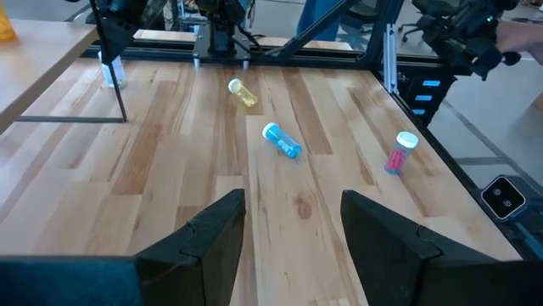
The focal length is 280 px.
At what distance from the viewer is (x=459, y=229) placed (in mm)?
346

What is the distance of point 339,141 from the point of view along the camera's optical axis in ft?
1.497

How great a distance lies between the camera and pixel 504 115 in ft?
8.087

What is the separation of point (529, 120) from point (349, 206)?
3.280 metres

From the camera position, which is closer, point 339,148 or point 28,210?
point 28,210

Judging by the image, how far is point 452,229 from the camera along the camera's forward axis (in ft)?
1.133

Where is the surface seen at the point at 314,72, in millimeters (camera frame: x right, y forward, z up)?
(95, 639, 192)

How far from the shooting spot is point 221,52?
611 mm

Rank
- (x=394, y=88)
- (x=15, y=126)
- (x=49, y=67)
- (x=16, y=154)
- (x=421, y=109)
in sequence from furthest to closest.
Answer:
(x=421, y=109) > (x=394, y=88) > (x=15, y=126) > (x=16, y=154) > (x=49, y=67)

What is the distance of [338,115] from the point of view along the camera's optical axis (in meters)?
0.514

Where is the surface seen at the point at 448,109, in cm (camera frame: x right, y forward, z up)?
(155.8, 242.5, 41.1)

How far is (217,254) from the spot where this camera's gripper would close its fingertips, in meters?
0.049

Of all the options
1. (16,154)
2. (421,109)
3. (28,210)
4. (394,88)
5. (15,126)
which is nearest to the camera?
(28,210)

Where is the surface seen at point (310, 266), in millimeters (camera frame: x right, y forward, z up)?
(39, 292, -118)

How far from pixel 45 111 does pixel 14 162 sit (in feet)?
0.386

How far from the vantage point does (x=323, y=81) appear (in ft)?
2.014

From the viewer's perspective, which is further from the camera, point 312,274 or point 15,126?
point 15,126

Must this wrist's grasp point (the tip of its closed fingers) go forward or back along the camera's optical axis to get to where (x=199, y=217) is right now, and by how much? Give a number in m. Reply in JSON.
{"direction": "back", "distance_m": 0.031}

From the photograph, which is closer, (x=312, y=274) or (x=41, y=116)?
(x=312, y=274)

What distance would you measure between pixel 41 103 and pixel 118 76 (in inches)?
5.12

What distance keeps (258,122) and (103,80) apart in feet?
1.040

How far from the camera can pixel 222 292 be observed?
74 millimetres

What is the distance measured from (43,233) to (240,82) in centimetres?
36.8

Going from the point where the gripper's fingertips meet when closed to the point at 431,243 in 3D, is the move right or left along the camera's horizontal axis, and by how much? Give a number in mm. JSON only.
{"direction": "right", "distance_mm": 28}

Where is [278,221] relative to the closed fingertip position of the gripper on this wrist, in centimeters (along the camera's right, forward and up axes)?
(-0.4, 22.0, -6.0)

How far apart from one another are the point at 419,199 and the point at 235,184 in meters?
0.254

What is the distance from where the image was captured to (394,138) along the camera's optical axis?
476mm
